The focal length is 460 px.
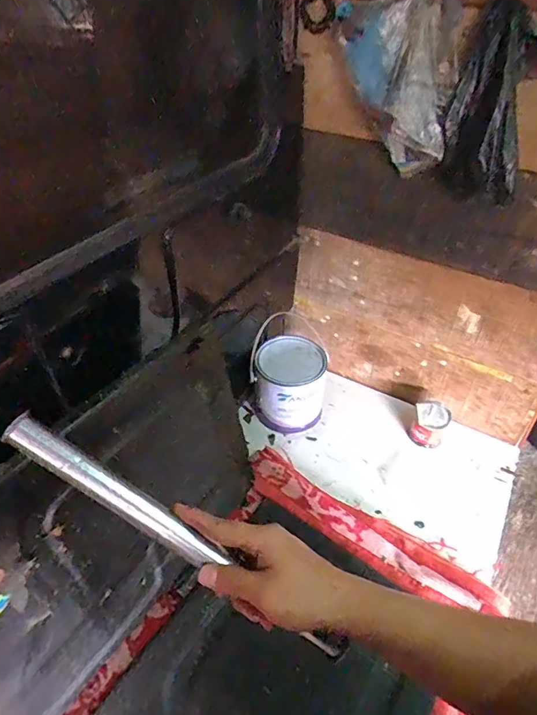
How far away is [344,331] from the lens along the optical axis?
100.9 centimetres

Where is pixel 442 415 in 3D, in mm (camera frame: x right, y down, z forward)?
(342, 113, 903)

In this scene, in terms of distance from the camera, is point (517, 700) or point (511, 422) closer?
point (517, 700)

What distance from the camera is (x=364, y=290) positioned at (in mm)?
916

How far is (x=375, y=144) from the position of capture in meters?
0.720

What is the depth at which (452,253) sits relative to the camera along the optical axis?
0.817 m

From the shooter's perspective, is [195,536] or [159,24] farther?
[159,24]

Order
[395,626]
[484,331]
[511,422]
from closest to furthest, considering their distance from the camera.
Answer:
[395,626] < [484,331] < [511,422]

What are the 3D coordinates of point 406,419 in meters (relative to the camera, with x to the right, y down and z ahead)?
(0.297, 0.134, 0.990)

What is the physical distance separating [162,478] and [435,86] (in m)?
0.686

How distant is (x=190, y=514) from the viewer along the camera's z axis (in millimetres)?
389

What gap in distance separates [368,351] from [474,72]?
0.564m

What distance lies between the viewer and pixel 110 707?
601mm

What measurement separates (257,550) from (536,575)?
146.8 centimetres

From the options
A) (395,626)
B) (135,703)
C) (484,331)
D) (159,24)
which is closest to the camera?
(395,626)

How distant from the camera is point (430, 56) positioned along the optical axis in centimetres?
59.1

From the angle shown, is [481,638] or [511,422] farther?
[511,422]

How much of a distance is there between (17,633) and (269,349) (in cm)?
58.5

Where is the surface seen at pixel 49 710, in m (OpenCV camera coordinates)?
(-0.265, 0.427, 0.570)

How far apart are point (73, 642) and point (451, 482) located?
676 millimetres

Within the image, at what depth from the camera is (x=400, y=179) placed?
75.1cm

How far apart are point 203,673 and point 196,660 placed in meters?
0.018

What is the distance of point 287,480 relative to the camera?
0.826 metres
